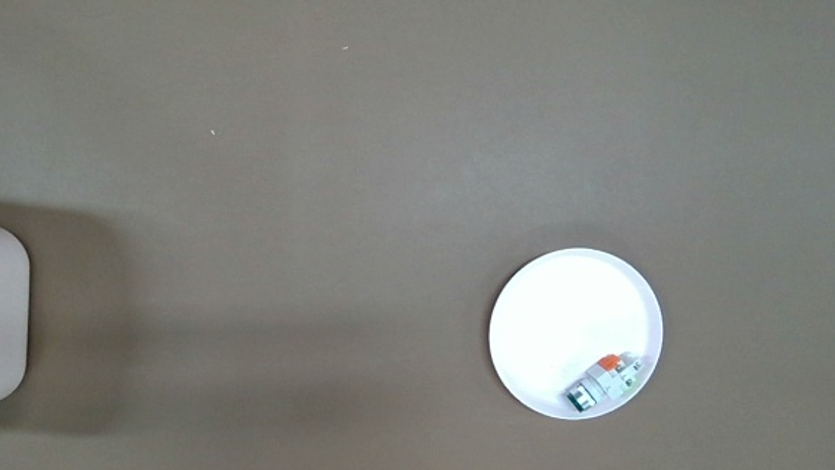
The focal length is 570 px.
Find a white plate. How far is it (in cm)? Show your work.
Pixel: (576, 308)
Edges: (514, 395), (636, 273)
Size in the image = sqrt((636 - 514)**2 + (395 - 273)**2) = 173 px
Actual size ~ 18.4 cm
Distance = focal length * actual size / size in the image = 570 * 18.4 / 173 = 60.6 cm
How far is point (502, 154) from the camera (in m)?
0.601
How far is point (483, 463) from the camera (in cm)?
63.7
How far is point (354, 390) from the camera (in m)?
0.632
